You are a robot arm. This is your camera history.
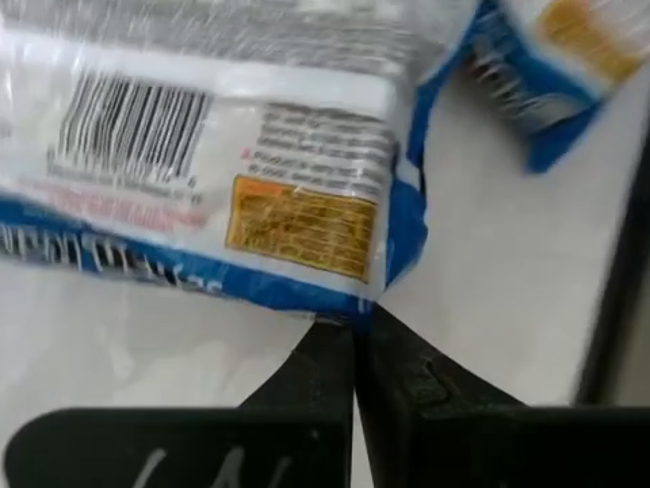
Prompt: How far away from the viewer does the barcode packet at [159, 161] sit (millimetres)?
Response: 102 mm

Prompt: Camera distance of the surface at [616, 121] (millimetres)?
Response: 167 mm

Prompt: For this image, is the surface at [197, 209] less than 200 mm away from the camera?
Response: Yes

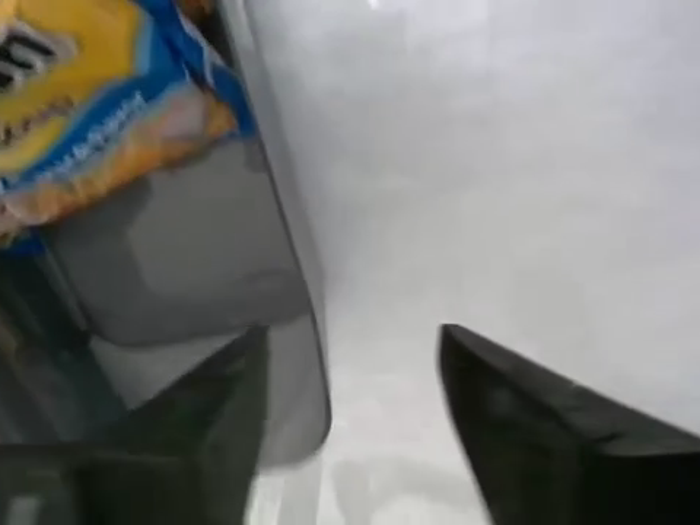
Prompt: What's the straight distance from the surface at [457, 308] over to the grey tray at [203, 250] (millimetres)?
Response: 123 mm

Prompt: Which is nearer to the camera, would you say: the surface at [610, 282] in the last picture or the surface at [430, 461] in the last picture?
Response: The surface at [610, 282] in the last picture

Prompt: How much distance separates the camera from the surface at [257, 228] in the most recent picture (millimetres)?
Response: 212 mm

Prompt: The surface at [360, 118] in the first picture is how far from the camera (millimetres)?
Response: 94 mm

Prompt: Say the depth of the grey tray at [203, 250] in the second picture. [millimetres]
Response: 215 mm

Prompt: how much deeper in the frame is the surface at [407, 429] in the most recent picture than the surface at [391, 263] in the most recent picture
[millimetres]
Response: 41 mm

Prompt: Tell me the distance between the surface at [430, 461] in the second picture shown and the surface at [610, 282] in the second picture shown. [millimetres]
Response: 135 mm

